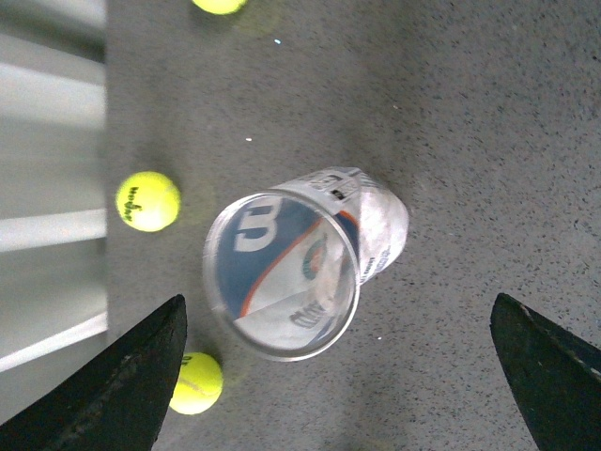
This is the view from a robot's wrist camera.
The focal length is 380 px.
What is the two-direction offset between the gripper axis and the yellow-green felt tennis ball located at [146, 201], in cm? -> The alignment correction needed for the yellow-green felt tennis ball located at [146, 201] in the gripper's frame is 17.4 cm left and 10.5 cm down.
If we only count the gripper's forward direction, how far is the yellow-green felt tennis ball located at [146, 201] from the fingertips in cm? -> The yellow-green felt tennis ball located at [146, 201] is 28.9 cm ahead.
